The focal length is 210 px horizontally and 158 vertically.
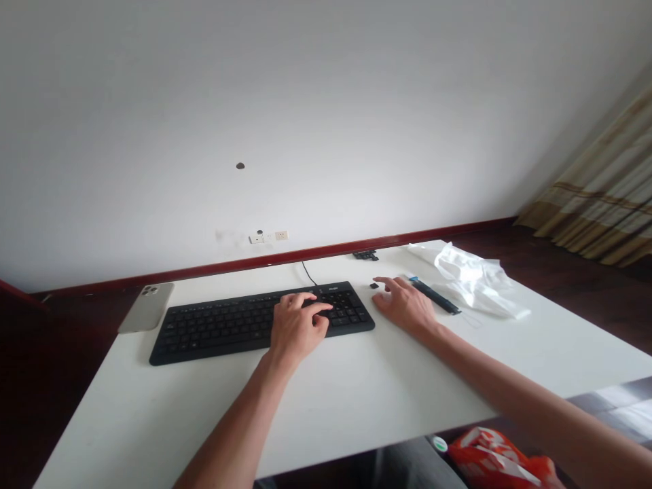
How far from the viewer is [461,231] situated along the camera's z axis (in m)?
2.141

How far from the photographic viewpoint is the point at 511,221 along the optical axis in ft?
7.304

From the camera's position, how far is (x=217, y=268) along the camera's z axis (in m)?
1.463

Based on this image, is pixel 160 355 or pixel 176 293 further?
pixel 176 293

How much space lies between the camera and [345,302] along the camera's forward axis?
0.476 meters

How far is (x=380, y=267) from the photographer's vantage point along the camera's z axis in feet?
1.969

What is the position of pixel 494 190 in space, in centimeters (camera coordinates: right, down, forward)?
(110.8, -48.1, 163.2)

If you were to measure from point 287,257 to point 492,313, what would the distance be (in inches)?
51.79

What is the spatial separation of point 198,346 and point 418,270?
0.551 m

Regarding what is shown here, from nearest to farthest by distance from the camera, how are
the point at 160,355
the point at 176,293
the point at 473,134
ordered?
1. the point at 160,355
2. the point at 176,293
3. the point at 473,134

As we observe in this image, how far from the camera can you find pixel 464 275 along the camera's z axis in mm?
574

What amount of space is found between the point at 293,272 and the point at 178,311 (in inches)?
11.71

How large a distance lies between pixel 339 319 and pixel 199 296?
35.5 centimetres

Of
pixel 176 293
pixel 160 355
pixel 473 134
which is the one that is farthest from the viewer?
pixel 473 134

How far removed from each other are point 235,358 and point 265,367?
8.3 cm

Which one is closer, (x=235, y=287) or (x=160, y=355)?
(x=160, y=355)

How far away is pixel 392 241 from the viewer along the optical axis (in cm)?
208.8

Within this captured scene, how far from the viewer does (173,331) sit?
38.4 cm

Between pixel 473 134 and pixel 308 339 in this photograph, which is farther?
pixel 473 134

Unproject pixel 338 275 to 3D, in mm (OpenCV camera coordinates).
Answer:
(28, 108, 563)

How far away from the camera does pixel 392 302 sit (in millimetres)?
450

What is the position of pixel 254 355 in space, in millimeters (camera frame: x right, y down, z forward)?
(-126, 259, 356)

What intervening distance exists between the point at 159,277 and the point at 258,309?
152.1cm
